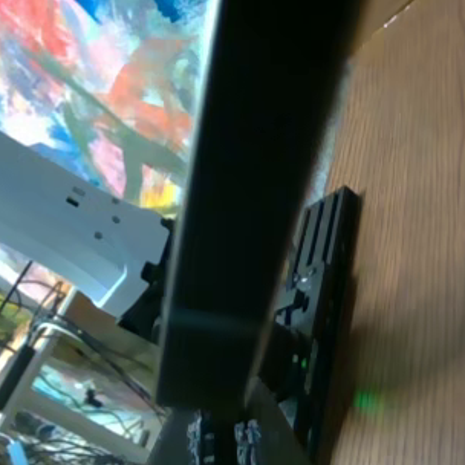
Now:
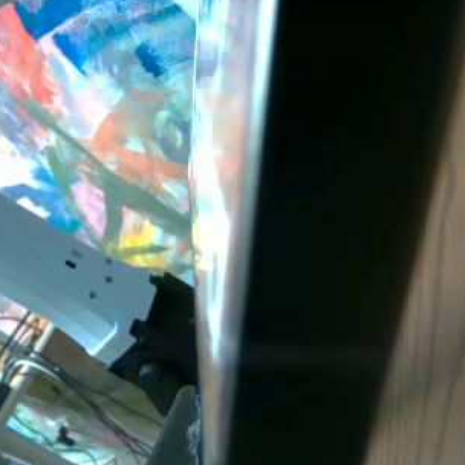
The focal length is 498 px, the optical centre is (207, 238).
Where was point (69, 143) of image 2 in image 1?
[85, 98]
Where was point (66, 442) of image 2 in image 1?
[94, 404]
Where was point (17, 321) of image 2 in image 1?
[43, 286]
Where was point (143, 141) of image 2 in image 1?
[161, 94]
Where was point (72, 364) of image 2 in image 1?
[95, 328]
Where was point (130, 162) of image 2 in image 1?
[149, 117]
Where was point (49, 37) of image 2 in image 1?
out of view
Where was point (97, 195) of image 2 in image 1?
[115, 153]
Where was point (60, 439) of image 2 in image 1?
[88, 401]
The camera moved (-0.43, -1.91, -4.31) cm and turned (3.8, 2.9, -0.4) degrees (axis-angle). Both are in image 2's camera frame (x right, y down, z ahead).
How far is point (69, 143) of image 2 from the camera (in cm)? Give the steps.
In image 1: (85, 98)
Lens distortion: small
Corrected for the turn = (85, 98) rotated by (-3.8, -2.9, 0.4) degrees = (61, 130)
Disparity in y = 130 - 143 = -13 px
Pixels from centre = 130 - 238 = -108 px
Depth = (focal length * move down - pixels from centre * move ahead) / disparity = (498 * (-1.91) - (-108) * (-4.31)) / (-13) = (-951.18 - 465.48) / (-13) = -1416.66 / (-13) = 109.0 cm
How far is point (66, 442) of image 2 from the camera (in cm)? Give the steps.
In image 1: (94, 404)
Lens distortion: small
Corrected for the turn = (94, 404) rotated by (-3.8, -2.9, 0.4) degrees = (63, 443)
Disparity in x = 63 - 66 = -3 px, too small to triangulate
Depth: about 264.0 cm
